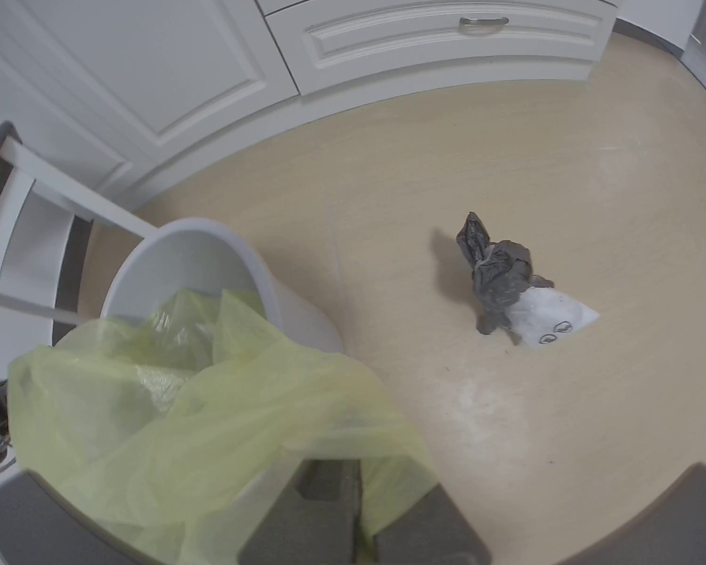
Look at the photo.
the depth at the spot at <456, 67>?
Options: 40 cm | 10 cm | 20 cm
40 cm
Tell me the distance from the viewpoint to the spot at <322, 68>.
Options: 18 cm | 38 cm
38 cm
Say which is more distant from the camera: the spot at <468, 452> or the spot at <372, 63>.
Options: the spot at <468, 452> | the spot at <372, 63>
the spot at <372, 63>
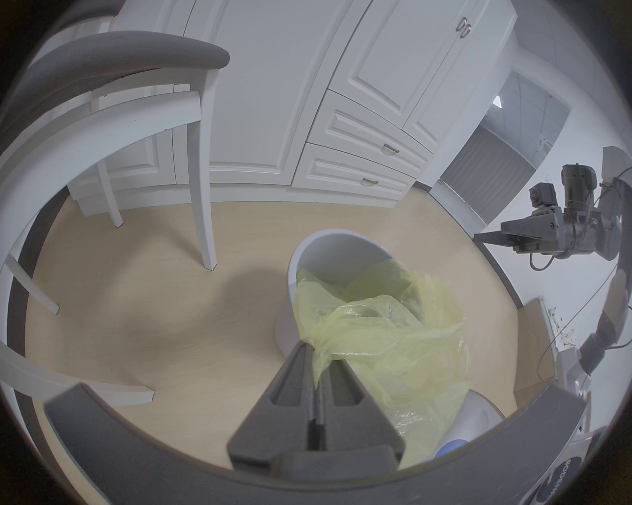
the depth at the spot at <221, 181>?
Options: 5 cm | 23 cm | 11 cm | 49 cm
49 cm
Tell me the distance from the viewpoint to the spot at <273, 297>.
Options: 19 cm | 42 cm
42 cm
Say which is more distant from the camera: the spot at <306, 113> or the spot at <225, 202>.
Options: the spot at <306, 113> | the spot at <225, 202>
the spot at <225, 202>
